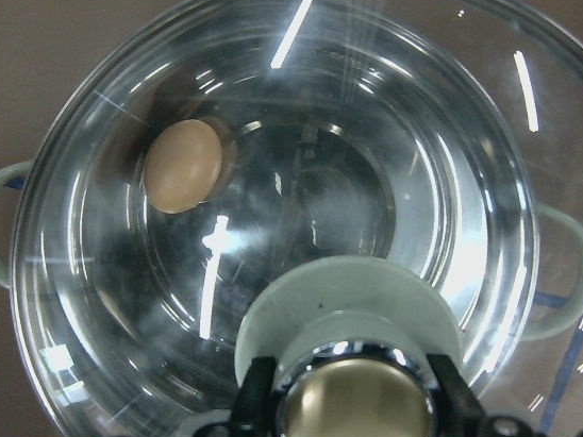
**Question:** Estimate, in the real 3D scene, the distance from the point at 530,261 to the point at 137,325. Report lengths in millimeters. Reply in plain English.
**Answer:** The direct distance between the point at 530,261 and the point at 137,325 works out to 205 mm.

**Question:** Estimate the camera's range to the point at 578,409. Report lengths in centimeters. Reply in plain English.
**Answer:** The estimated depth of the point at 578,409 from the camera is 38.1 cm.

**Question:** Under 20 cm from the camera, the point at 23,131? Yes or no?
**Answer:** no

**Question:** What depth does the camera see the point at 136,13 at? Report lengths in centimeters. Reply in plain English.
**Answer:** Relative to the camera, the point at 136,13 sits at a depth of 33.6 cm.

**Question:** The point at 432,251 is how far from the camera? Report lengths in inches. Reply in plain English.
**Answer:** The camera is separated from the point at 432,251 by 11.1 in.

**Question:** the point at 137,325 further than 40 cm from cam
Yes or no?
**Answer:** no

